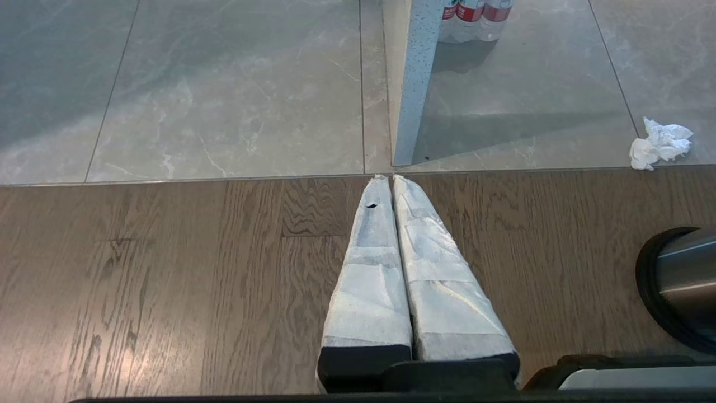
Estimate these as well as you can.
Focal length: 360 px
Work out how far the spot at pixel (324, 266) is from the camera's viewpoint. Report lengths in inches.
27.8 in from the camera.

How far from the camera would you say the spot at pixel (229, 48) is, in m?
Estimated at 0.928 m.

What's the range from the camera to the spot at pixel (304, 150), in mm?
Depth: 805 mm.

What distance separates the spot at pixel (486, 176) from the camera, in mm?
Roughly 771 mm.

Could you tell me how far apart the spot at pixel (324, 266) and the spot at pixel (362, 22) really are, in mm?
Around 653 mm.

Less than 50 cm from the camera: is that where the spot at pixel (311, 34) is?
no

